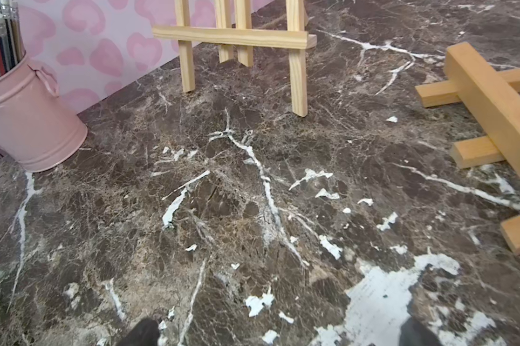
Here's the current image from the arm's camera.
**Question:** How far does the TCP still need to travel forward to reach the level of the easel at [242, 36]? Use inches. A rough figure will do. Reply in plain English.
**Answer:** 11in or so.

**Question:** Can you confirm the jaws are lined up with the easel at [242, 36] to within 1.2in?
**Answer:** No.

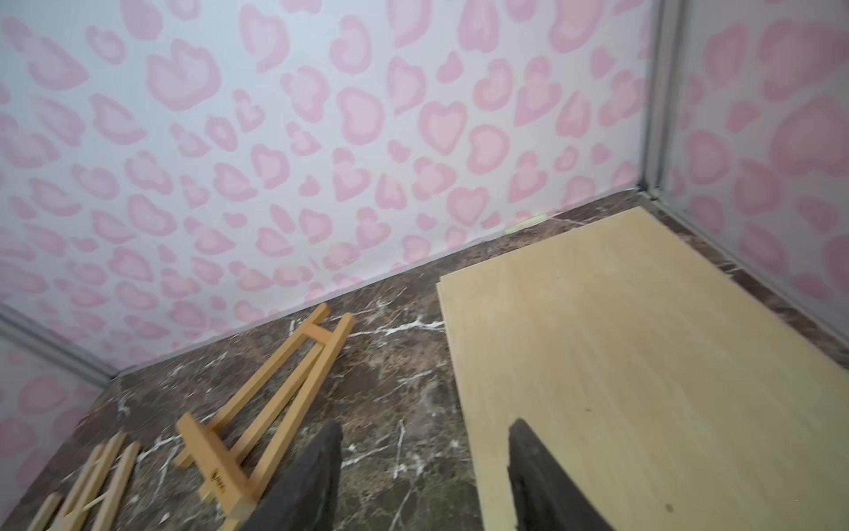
**Question:** How far does the TCP still need to travel forward to reach the level of the plywood board at [682, 402]? Use inches. A rough figure will do. Reply in plain English.
**Answer:** 5in or so.

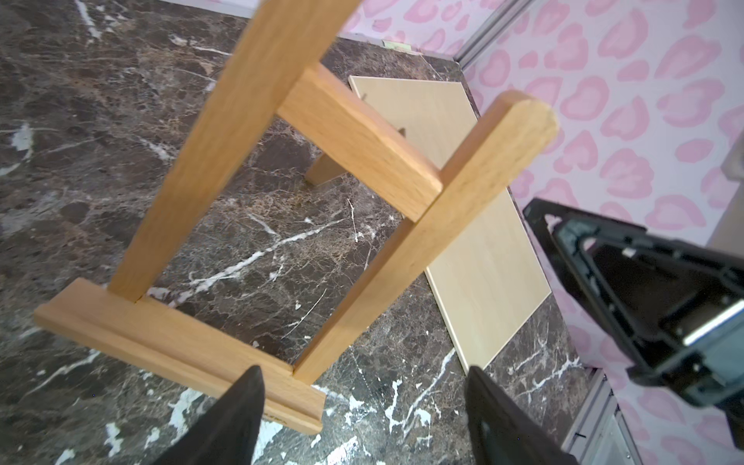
**Question:** How far does the TCP still need to travel forward to reach the level of the large wooden board at [486, 278]? Use inches. A rough figure will do. Reply in plain English.
**Answer:** 11in or so.

